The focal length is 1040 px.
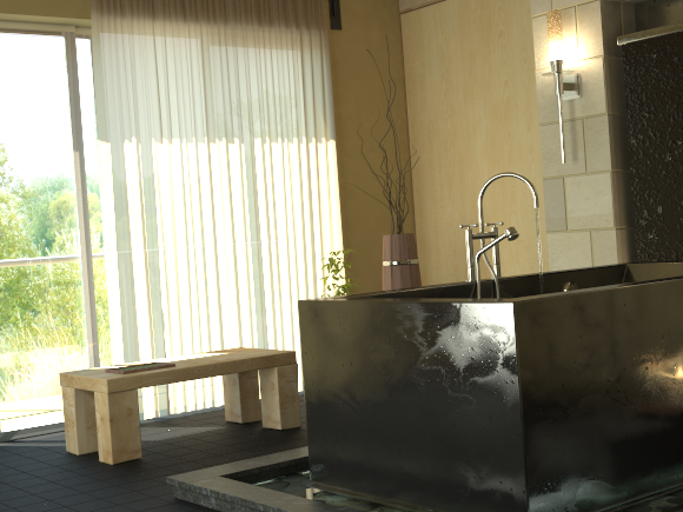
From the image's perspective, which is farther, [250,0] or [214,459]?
[250,0]

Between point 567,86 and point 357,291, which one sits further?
point 357,291

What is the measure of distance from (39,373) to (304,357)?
2.32m

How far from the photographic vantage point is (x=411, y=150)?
24.2 feet

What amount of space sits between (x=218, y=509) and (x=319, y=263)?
10.1 ft

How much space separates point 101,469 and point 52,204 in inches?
69.6

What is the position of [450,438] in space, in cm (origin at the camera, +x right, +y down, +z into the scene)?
(35, 60, 345)

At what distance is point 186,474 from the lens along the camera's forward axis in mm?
4122

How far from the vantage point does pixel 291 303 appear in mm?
6623

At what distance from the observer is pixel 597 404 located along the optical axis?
11.3ft

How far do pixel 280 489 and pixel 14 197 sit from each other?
2.55 meters

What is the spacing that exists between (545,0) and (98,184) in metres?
2.76

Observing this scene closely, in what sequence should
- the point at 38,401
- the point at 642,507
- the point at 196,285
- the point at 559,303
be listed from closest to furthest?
the point at 559,303, the point at 642,507, the point at 38,401, the point at 196,285

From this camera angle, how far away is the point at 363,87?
7.12 meters

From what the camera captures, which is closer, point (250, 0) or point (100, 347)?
point (100, 347)

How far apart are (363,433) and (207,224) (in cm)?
273

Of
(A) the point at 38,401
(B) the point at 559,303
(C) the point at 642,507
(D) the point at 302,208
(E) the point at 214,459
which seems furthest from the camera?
(D) the point at 302,208

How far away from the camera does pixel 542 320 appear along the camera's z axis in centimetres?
329

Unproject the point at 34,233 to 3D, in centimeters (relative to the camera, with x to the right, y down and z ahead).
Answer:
(-172, -13, 573)

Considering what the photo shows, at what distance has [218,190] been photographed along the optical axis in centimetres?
628

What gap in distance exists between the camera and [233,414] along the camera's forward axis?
573cm

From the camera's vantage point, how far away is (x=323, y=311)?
3908mm

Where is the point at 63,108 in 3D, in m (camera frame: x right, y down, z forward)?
(-1.59, -0.84, 5.87)
